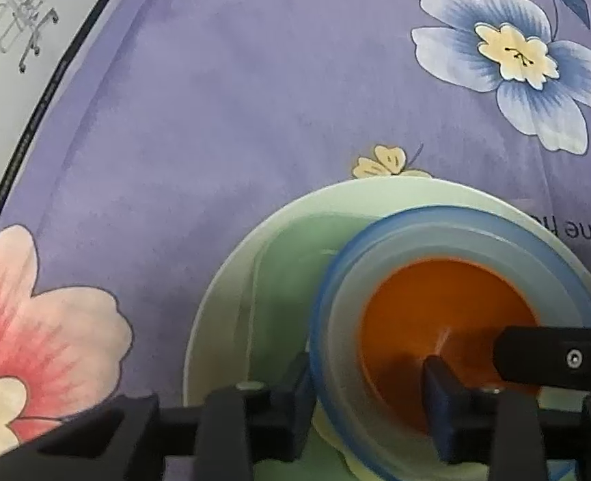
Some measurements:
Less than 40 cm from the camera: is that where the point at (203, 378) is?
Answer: Yes
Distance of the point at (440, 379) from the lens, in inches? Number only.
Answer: 4.6
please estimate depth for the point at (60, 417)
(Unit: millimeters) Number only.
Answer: 178
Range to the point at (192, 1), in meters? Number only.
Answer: 0.290
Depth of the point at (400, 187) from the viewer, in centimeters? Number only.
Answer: 22.0
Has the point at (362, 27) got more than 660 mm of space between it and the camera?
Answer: No
